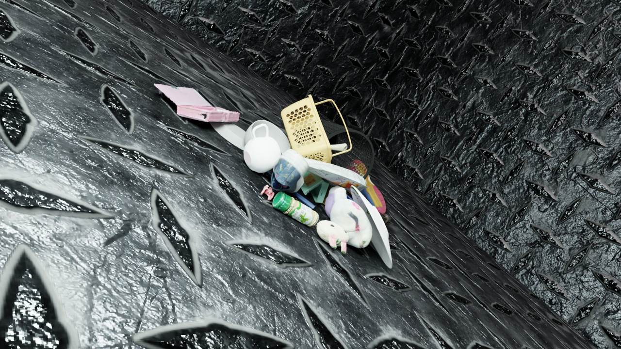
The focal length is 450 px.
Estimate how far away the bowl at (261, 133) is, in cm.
125.0
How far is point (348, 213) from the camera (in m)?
1.08
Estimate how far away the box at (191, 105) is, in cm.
122.5
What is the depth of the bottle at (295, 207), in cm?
100.4
